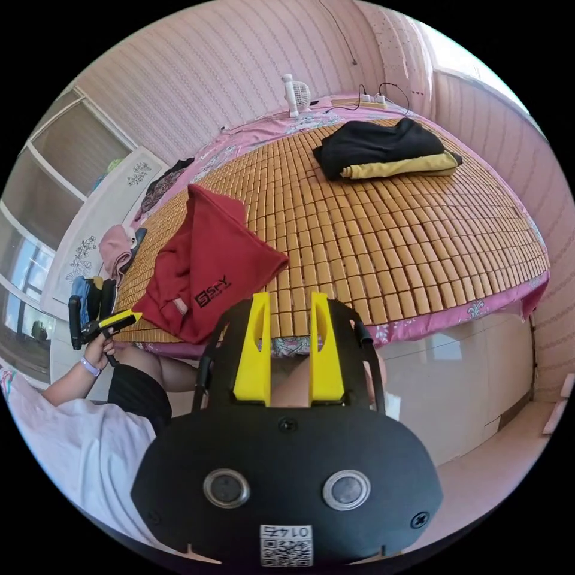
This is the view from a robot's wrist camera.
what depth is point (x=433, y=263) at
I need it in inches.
Somewhere near 8.1 in.

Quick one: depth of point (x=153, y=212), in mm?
I'd say 845 mm.

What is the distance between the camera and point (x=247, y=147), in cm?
The depth is 65.1 cm.

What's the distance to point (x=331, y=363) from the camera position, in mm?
Its depth is about 69 mm.

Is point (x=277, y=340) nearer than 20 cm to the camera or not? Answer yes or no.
no

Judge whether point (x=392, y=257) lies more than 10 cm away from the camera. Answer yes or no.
yes

